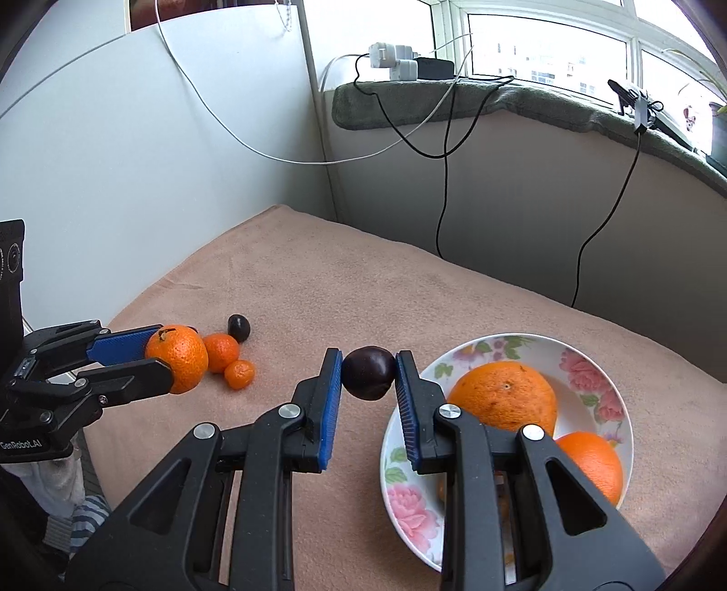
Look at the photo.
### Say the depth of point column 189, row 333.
roughly 12.1 centimeters

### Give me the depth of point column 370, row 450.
roughly 17.1 centimeters

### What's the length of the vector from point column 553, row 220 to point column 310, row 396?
roughly 37.2 centimeters

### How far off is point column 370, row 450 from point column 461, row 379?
roughly 8.0 centimeters

